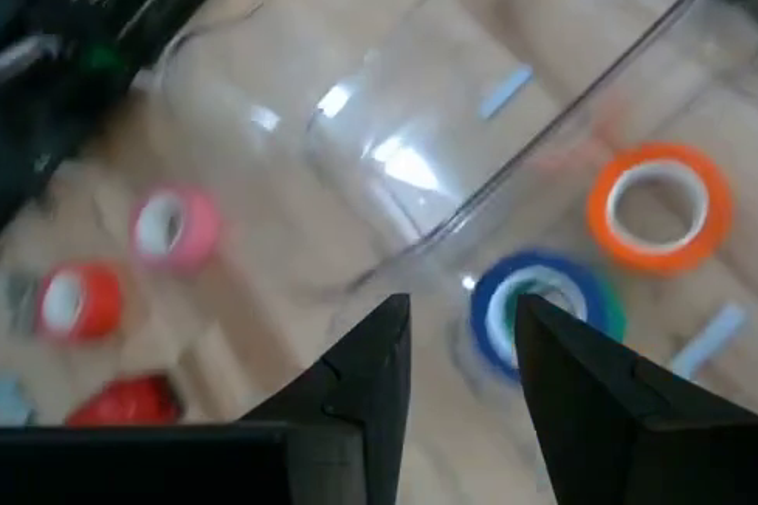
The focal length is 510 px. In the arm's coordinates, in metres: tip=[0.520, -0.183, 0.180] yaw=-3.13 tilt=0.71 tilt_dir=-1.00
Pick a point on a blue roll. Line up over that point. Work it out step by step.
Blue roll: pixel (538, 271)
Spot straight below the gripper: (579, 332)
Error right in the image: about -0.010 m
Error up in the image: about 0.026 m
Image right, in the arm's axes = (cos(yaw), sin(yaw)) = (cos(-3.13), sin(-3.13)) = (-1.000, -0.012)
Image up, in the arm's axes = (-sin(yaw), cos(yaw)) = (0.012, -1.000)
Move = error right * image right + error up * image up = -0.010 * (-1.000, -0.012) + 0.026 * (0.012, -1.000) = (0.010, -0.026) m
Target = tip + move = (0.520, -0.183) + (0.010, -0.026) = (0.530, -0.209) m
Length of the move = sqrt(0.010^2 + (-0.026)^2) = 0.028 m
Already lined up (within 0.02 m)? 0.028 >= 0.02, so no
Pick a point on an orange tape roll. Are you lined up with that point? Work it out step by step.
Orange tape roll: pixel (658, 161)
Spot straight below the gripper: (579, 332)
Error right in the image: about 0.044 m
Error up in the image: about 0.077 m
Image right, in the arm's axes = (cos(yaw), sin(yaw)) = (cos(-3.13), sin(-3.13)) = (-1.000, -0.012)
Image up, in the arm's axes = (-sin(yaw), cos(yaw)) = (0.012, -1.000)
Move = error right * image right + error up * image up = 0.044 * (-1.000, -0.012) + 0.077 * (0.012, -1.000) = (-0.043, -0.078) m
Target = tip + move = (0.520, -0.183) + (-0.043, -0.078) = (0.477, -0.261) m
Length of the move = sqrt((-0.043)^2 + (-0.078)^2) = 0.089 m
Lined up (within 0.02 m)? 0.089 >= 0.02, so no
